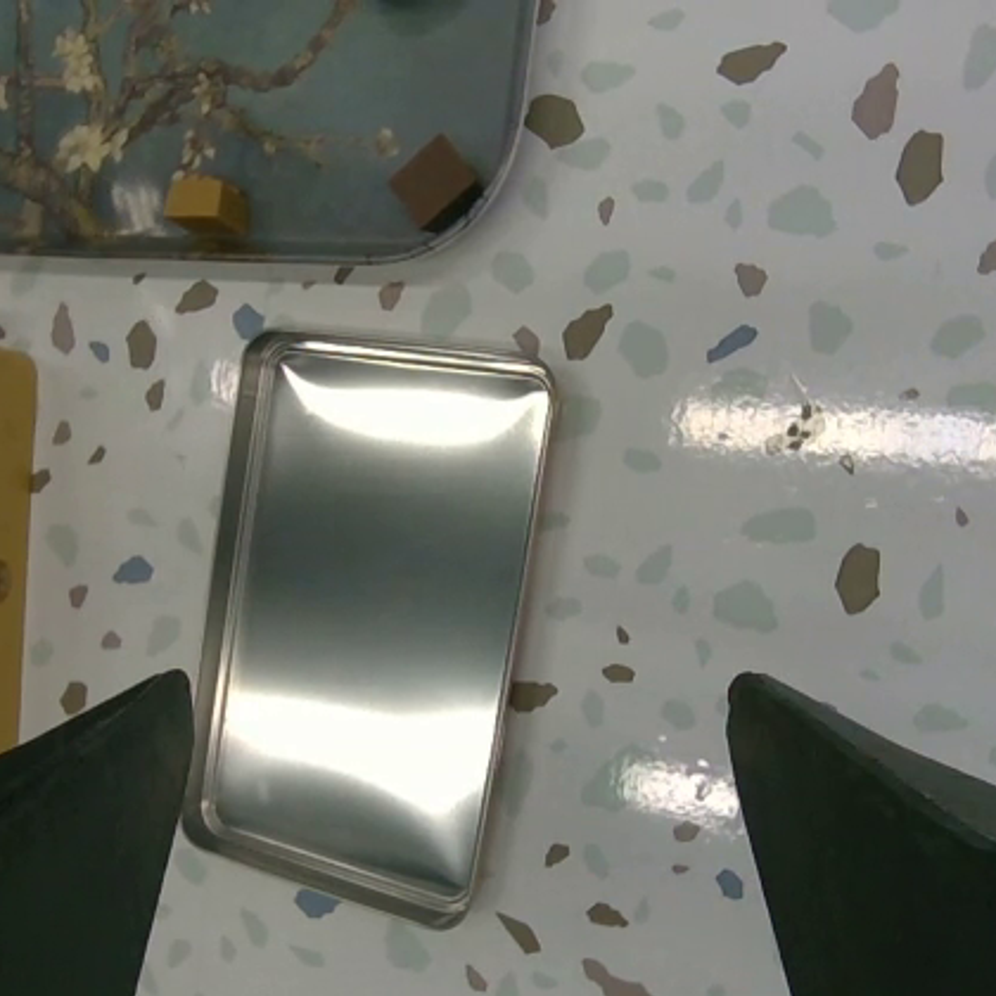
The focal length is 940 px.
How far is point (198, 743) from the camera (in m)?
0.36
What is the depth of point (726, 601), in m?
0.29
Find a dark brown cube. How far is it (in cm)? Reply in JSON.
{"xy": [435, 183], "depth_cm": 29.4}
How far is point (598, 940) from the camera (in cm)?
30.6
